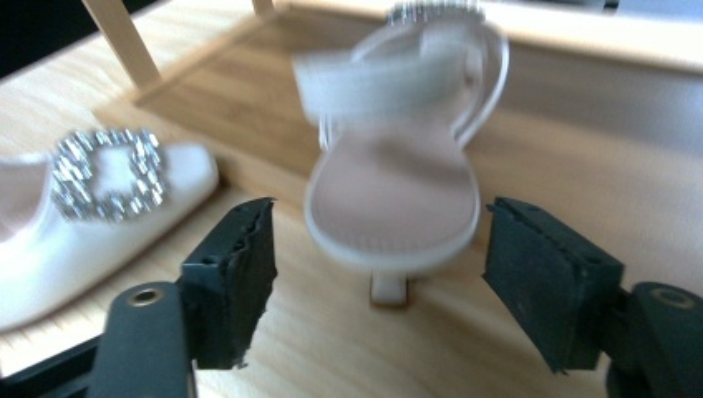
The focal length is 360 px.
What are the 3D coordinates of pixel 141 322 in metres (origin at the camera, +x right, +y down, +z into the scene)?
(-0.034, 0.020, 0.058)

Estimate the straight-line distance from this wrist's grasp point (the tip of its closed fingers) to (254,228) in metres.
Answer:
0.042

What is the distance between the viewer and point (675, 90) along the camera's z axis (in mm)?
217

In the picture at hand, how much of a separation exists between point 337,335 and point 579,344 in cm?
9.3

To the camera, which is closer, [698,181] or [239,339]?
[239,339]

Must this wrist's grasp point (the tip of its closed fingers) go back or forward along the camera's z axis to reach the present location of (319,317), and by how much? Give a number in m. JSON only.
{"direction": "forward", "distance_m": 0.037}

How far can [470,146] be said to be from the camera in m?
0.202

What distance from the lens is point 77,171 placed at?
157mm

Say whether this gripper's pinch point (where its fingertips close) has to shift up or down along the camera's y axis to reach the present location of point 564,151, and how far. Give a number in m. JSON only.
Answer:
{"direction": "up", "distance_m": 0.032}

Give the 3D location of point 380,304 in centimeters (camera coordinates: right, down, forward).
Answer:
(1.2, 4.4, 15.1)

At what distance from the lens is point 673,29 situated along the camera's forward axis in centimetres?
26.4

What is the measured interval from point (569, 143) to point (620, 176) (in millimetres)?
30

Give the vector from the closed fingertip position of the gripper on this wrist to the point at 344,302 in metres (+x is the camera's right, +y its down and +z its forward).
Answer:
(-0.012, 0.038, 0.041)

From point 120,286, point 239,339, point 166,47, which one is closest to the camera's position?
point 239,339

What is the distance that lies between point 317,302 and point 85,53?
36.1 cm

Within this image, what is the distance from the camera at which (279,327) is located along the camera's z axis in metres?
0.149

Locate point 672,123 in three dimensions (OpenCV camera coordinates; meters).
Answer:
(0.178, -0.042, 0.198)

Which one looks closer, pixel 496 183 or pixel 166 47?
pixel 496 183

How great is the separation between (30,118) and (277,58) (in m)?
0.196

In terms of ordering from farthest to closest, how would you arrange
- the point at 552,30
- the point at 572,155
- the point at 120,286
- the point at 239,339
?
the point at 552,30 → the point at 572,155 → the point at 120,286 → the point at 239,339

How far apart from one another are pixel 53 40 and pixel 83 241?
2.050 ft

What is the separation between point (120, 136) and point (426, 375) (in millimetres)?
177

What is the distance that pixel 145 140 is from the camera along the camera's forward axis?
178 mm

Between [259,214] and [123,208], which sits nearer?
[259,214]

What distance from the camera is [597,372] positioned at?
0.109 meters

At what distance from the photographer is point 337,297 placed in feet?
0.508

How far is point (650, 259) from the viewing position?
14.8 cm
